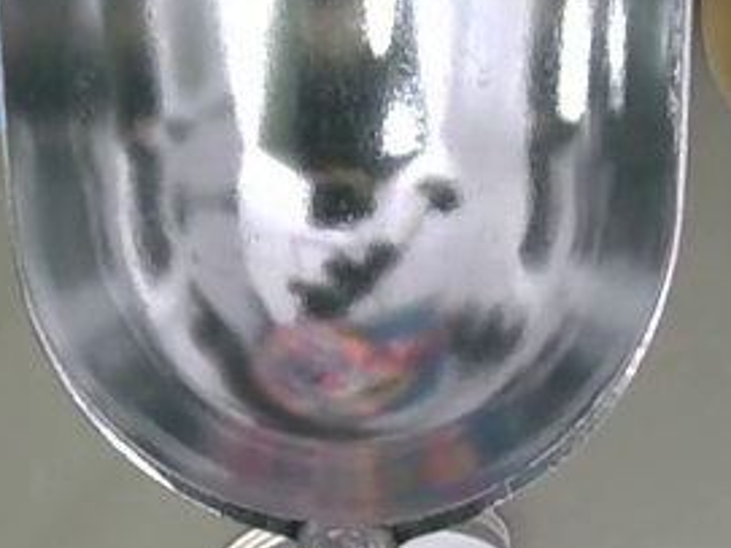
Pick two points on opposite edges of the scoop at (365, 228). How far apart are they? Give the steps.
Physical span ≈ 6.3 cm
Opposite edges: (14, 228), (675, 228)
Span in pixels = 675 - 14 = 661 px
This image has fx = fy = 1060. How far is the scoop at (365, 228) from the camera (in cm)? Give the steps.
Depth = focal length * physical span / span in pixels = 1060 * 6.3 / 661 = 10.1 cm
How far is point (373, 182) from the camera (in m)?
0.102
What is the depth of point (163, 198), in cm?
10.0
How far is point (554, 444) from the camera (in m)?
0.107
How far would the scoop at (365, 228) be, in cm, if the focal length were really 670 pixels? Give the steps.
Depth = focal length * physical span / span in pixels = 670 * 6.3 / 661 = 6.4 cm
